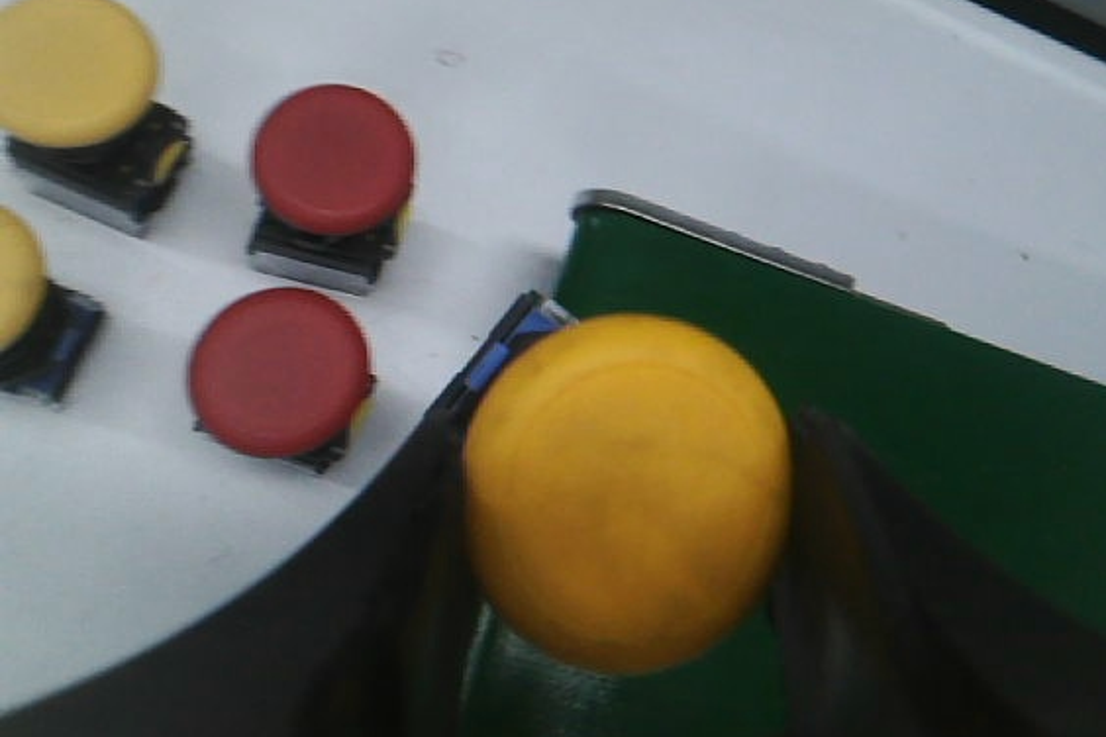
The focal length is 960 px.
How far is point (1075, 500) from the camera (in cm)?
27.4
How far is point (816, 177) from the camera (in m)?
0.363
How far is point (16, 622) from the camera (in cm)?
24.9
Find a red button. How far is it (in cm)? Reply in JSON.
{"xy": [334, 147], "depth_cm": 23.3}
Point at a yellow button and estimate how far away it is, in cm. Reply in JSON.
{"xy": [75, 49], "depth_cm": 22.0}
